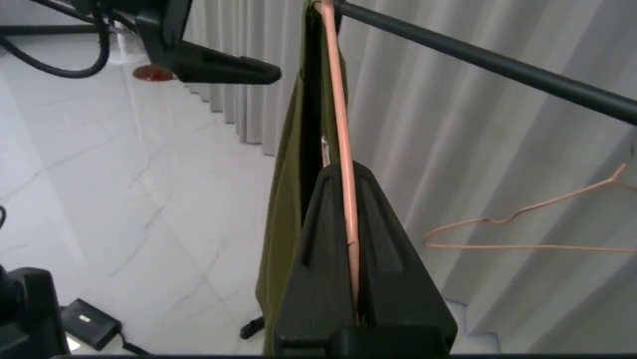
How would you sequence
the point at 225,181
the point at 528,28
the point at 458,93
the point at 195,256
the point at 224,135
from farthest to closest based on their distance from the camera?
the point at 224,135
the point at 225,181
the point at 195,256
the point at 458,93
the point at 528,28

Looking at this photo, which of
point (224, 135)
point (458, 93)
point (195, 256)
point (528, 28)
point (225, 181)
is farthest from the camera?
point (224, 135)

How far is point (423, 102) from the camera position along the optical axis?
1229 millimetres

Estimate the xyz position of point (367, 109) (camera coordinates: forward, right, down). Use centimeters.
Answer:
(140.9, 22.7, -30.7)

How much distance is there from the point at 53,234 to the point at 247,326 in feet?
3.258

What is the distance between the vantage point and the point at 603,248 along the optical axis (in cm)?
91.3

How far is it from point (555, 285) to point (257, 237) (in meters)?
1.220

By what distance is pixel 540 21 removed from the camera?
0.890 metres

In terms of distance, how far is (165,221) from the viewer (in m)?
1.572

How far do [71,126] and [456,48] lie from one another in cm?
246.0

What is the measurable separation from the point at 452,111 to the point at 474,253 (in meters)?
0.577

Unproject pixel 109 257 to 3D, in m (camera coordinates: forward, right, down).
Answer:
(1.363, -0.894, 0.343)

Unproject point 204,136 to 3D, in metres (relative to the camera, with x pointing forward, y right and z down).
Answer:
(2.232, -0.785, -0.298)

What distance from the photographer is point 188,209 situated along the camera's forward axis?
5.441ft

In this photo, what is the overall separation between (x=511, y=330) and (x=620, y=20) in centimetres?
109.6

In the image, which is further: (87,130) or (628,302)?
(87,130)

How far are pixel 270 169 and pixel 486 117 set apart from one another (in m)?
1.305

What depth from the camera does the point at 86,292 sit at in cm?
122.2

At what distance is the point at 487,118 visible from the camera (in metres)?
1.080

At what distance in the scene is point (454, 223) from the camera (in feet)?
4.331

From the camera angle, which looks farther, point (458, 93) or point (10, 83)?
point (10, 83)

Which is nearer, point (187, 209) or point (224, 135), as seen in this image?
point (187, 209)

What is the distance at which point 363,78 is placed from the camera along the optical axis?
1346mm
